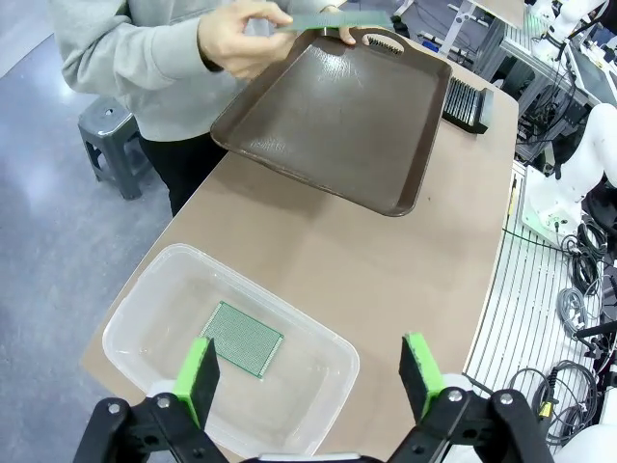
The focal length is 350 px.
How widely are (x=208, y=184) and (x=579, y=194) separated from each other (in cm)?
95.7

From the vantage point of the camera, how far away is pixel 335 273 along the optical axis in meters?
0.60

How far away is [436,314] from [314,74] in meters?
0.49

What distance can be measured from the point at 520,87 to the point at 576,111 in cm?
69.7

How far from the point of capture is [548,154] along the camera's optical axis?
1.98 meters

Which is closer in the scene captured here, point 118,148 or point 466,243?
point 466,243

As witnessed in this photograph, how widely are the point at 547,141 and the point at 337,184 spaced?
201.1 cm

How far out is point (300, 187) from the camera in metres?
0.67

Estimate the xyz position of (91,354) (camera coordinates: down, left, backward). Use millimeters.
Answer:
(202, 368, -479)

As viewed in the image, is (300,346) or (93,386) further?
(93,386)

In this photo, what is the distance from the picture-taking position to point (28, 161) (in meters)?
1.55

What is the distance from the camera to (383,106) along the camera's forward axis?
552 mm

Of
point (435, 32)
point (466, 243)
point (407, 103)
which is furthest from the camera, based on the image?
point (435, 32)

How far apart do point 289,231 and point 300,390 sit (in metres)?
0.28

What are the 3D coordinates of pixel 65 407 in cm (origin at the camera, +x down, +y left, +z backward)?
(73.7, 104.4, -108.2)

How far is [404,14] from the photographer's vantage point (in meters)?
2.73

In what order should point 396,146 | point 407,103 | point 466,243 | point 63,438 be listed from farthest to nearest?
1. point 63,438
2. point 466,243
3. point 407,103
4. point 396,146

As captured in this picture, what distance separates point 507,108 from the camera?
89.8 cm

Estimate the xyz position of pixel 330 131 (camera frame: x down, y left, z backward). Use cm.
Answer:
(-15.9, -3.1, -52.2)

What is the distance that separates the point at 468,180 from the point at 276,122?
47.2cm

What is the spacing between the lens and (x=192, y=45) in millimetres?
352

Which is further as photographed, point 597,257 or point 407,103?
point 597,257

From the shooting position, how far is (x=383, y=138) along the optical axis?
520 millimetres
